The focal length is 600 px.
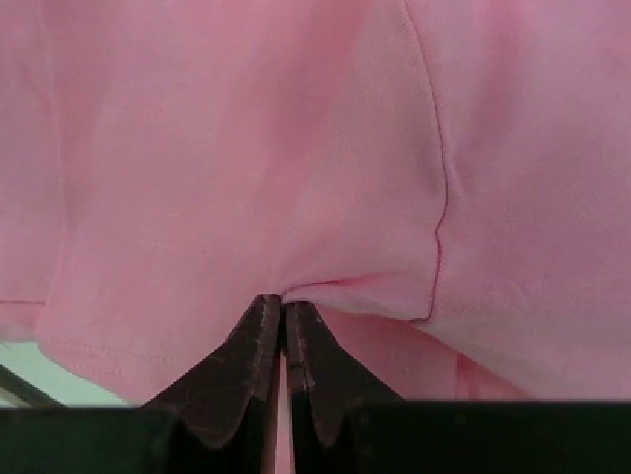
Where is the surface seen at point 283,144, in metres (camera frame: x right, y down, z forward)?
(-0.009, -0.026, 0.170)

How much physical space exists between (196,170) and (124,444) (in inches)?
5.91

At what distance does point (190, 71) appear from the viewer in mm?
171

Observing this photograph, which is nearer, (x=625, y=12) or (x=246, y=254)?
(x=625, y=12)

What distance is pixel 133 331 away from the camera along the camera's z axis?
7.29 inches

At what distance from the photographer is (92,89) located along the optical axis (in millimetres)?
177

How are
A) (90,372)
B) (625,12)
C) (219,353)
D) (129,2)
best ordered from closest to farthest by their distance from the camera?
(219,353) → (625,12) → (129,2) → (90,372)

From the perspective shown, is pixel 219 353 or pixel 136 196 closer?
pixel 219 353

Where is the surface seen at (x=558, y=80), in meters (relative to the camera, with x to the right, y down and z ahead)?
(0.058, -0.037, 0.146)

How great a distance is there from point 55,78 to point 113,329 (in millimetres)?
79

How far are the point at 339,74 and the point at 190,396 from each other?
10.6 cm

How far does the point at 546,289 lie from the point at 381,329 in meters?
0.045

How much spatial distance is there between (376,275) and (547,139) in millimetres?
53

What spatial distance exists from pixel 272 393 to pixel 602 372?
0.352 feet

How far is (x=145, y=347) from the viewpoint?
18.4cm

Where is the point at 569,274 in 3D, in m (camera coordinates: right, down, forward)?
(0.062, 0.009, 0.151)

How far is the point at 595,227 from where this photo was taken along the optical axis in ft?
0.492

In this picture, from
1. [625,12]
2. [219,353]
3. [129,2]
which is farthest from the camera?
[129,2]

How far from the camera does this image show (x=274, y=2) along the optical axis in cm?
16.4

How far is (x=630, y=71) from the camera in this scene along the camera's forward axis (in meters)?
0.146

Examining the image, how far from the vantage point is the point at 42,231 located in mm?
192

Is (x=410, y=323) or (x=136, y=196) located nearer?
(x=410, y=323)

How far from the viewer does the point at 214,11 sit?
167 mm
